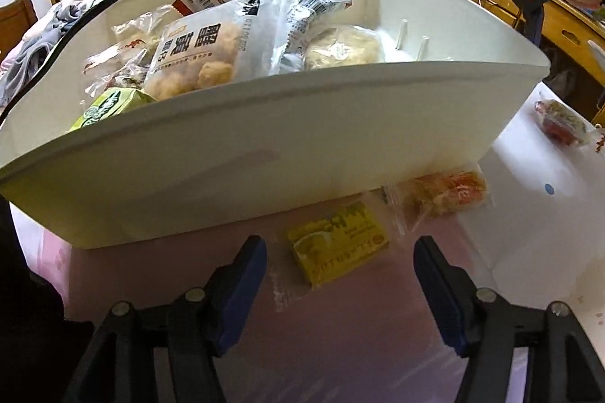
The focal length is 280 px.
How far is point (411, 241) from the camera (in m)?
0.14
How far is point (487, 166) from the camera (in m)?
0.18
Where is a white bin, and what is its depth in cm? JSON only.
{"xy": [260, 147], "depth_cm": 9.3}
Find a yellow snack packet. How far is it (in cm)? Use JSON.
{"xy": [329, 246], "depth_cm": 12.2}
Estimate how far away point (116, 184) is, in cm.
8.1
